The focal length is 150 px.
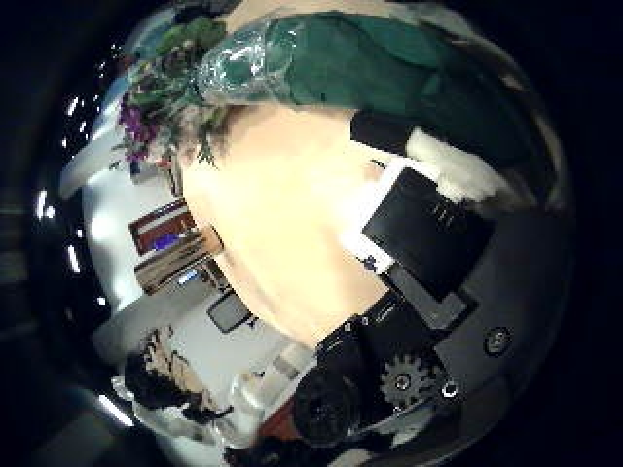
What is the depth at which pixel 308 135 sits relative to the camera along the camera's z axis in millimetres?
111

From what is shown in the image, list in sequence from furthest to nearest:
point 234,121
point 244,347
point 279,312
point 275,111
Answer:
1. point 244,347
2. point 279,312
3. point 234,121
4. point 275,111

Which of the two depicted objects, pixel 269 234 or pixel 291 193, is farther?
pixel 269 234

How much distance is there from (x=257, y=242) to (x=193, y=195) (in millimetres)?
409

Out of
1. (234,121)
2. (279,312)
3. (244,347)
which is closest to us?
(234,121)

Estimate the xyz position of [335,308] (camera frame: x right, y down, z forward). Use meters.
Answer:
(0.041, 0.112, 0.194)

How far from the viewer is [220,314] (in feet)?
5.511

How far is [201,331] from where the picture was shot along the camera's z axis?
1.708 meters

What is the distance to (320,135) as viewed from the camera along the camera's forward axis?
105mm

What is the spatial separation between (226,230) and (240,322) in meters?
1.948

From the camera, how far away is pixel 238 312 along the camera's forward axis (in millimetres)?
1761

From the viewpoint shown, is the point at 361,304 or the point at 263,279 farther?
the point at 263,279

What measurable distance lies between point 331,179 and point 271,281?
0.251 m

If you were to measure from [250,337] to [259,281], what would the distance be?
224.8 centimetres

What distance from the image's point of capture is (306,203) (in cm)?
14.5

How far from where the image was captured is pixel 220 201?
289 mm

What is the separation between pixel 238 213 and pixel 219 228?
7.13 inches

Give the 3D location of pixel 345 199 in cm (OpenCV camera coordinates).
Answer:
(3.1, -2.5, 11.8)

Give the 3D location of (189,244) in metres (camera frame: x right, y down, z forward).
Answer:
(-0.337, 0.041, 0.352)

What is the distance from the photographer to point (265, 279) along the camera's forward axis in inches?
12.33

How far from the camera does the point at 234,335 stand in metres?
1.814

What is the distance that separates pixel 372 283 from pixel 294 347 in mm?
484

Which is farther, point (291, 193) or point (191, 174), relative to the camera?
point (191, 174)
